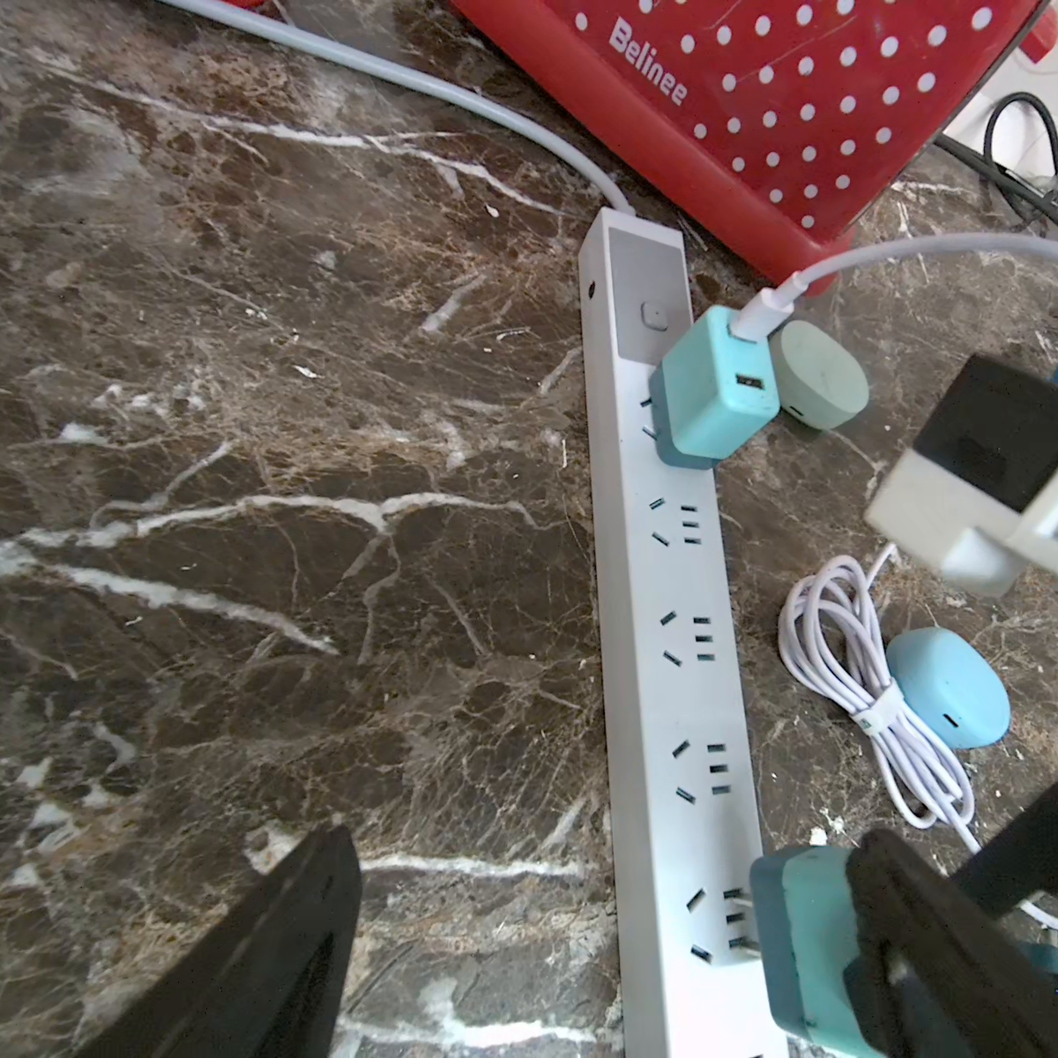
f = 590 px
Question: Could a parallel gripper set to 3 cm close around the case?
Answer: No.

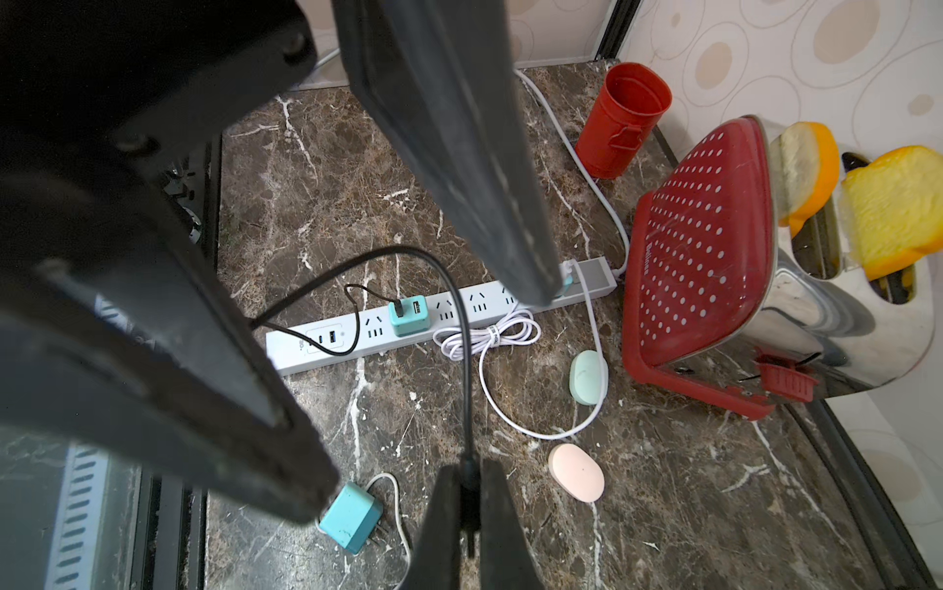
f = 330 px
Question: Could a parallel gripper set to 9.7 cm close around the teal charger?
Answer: Yes.

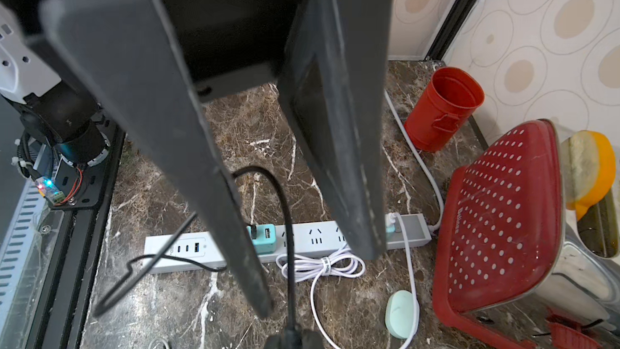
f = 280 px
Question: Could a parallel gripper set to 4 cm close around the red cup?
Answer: No.

